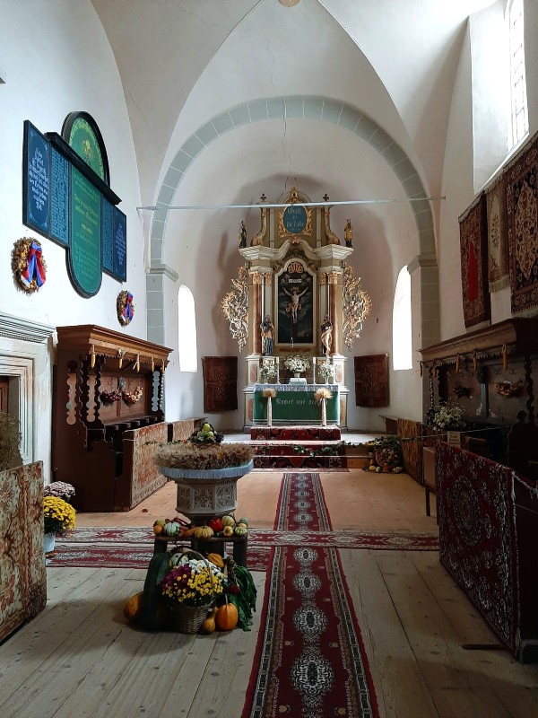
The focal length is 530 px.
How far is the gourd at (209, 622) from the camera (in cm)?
327.9
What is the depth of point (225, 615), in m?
3.312
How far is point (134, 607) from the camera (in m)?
3.420
